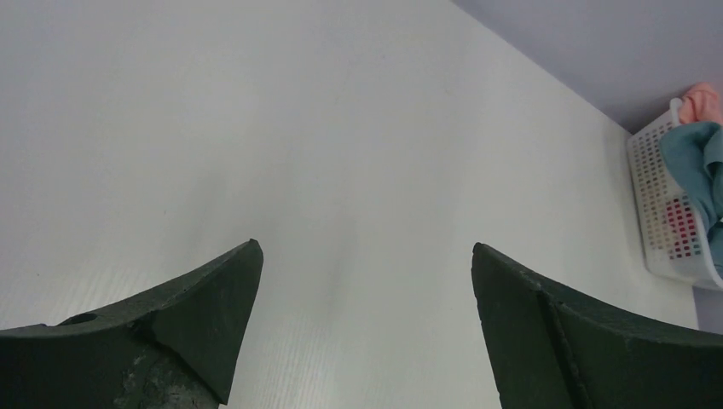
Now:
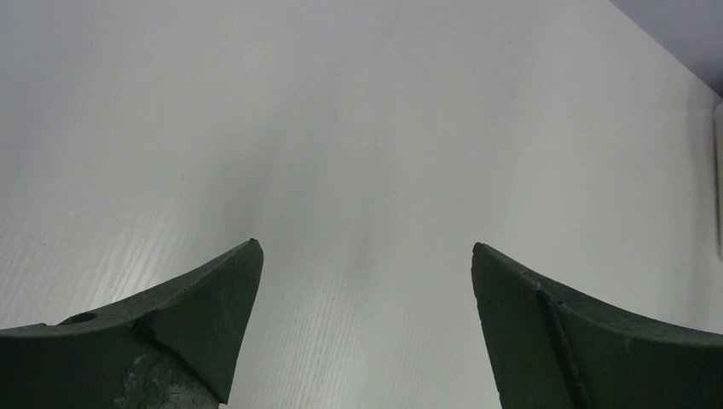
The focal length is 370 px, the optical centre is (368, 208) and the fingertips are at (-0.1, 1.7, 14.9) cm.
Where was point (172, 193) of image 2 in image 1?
[155, 228]
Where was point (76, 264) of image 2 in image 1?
[66, 292]
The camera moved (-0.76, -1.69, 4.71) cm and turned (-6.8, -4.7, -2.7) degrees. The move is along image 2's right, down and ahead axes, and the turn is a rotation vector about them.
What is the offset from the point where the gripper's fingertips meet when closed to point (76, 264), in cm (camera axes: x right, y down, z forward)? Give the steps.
In image 1: (66, 292)
Lens distortion: small
Corrected for the turn = (66, 292) rotated by (6.8, 4.7, 2.7) degrees = (116, 231)
Disparity in x = 116 - 76 = 40 px
Pixels from centre = 116 - 368 = -252 px
Depth = (focal length * move right - pixels from centre * move ahead) / disparity = (370 * (-0.76) - (-252) * 4.71) / 40 = (-281.2 - (-1186.92)) / 40 = 905.72 / 40 = 22.6 cm
Right of the camera ≈ -18.1 cm
Down from the camera ≈ 3.5 cm
Offset = (right, down, depth) - fingertips = (-18.1, 3.5, 22.6) - (-0.1, 1.7, 14.9) = (-18.0, 1.8, 7.7) cm
Between the fingers? no
